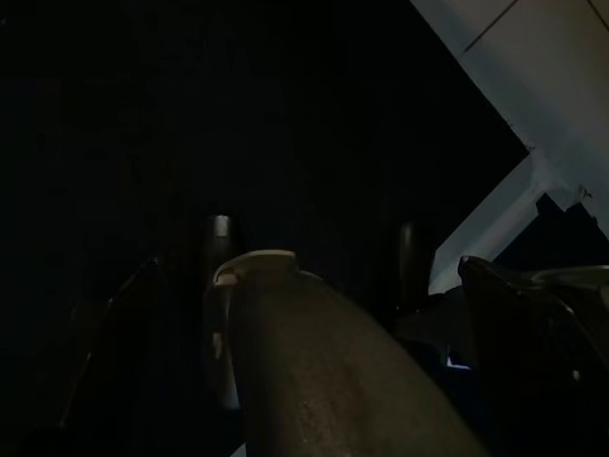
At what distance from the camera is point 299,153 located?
66.2cm

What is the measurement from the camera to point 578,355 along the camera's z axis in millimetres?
77

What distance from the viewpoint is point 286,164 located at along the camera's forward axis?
661 millimetres

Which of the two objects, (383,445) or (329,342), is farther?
(329,342)

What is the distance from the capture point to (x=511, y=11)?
0.680 meters

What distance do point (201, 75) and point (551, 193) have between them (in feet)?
1.670

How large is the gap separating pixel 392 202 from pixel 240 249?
0.213 meters

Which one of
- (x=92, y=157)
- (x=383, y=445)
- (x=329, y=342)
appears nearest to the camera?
(x=383, y=445)

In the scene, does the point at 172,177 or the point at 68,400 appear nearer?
the point at 68,400

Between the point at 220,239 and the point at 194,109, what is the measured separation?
16.5cm

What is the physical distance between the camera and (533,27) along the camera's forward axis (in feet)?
2.259

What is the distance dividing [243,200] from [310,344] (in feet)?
1.679

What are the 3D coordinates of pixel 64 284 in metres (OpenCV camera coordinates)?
(-0.299, 0.070, 0.626)

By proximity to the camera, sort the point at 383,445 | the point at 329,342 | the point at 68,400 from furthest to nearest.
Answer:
the point at 329,342 > the point at 383,445 > the point at 68,400

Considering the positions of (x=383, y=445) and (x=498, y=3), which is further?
(x=498, y=3)

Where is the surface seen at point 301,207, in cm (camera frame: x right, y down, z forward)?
(-0.5, -2.7, 67.2)

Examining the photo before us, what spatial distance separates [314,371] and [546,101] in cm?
68.8

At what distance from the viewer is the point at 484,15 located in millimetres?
677

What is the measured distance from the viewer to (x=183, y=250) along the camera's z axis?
65.1 cm

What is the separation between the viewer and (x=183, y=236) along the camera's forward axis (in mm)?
648

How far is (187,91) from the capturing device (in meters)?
0.626

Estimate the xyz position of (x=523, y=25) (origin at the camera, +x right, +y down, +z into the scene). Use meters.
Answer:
(0.290, -0.268, 0.686)

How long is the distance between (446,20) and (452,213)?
0.255m
